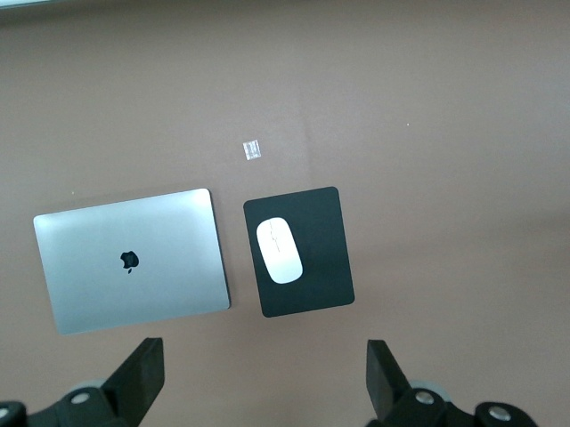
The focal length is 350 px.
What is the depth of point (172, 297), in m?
0.599
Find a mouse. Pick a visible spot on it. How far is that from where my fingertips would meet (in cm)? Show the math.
Where the fingertips would meet: at (266, 347), depth ≈ 16.4 cm
Mouse: at (280, 249), depth ≈ 58.8 cm
Forward = object depth - fingertip depth = 58.8 - 16.4 = 42.4 cm
Right of the fingertips ≈ -0.3 cm
Down from the fingertips ≈ -0.7 cm
Straight-line distance = sqrt(forward^2 + right^2 + down^2) = sqrt(42.4^2 + (-0.3)^2 + (-0.7)^2) = 42.4 cm
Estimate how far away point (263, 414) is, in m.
0.627
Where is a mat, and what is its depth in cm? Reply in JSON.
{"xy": [322, 253], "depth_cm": 59.6}
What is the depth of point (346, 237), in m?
0.594
